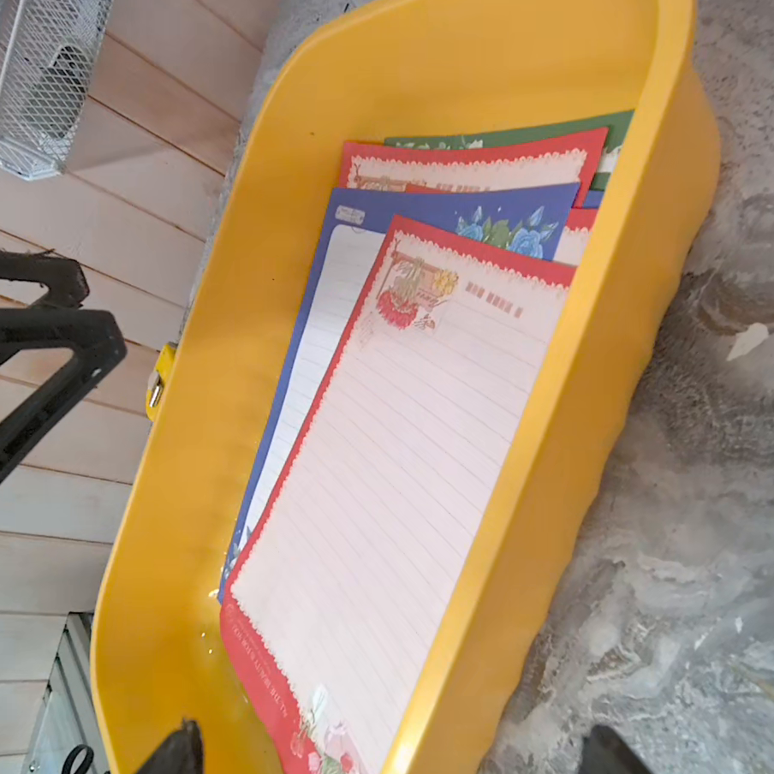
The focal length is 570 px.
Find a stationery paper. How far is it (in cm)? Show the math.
Location: (360, 544)
Opposite edges: (277, 750), (477, 243)
Size in the image = √((477 − 277)² + (750 − 243)²) = 545 px
Physical size ≈ 25.0 cm
Depth = focal length × physical size / size in the image = 570 × 25.0 / 545 = 26.1 cm
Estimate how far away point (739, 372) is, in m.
0.175
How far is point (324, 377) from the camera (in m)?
0.329
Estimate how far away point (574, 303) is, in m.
0.142
